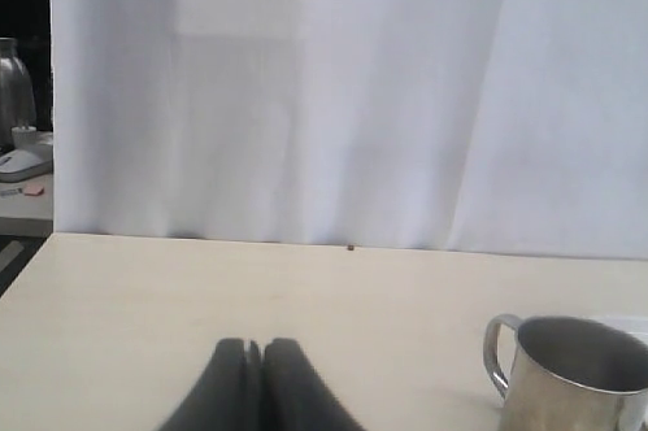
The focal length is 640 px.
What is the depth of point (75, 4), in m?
0.600
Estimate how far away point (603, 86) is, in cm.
62.7
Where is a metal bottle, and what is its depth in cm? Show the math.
Position in the image: (7, 83)
Edge pixels: (1, 37), (13, 126)
Apparent size = √((13 − 1)² + (126 − 37)²) = 90 px
Physical size ≈ 12.6 cm
Depth = focal length × physical size / apparent size = 640 × 12.6 / 90 = 89.6 cm
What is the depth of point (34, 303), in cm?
57.3
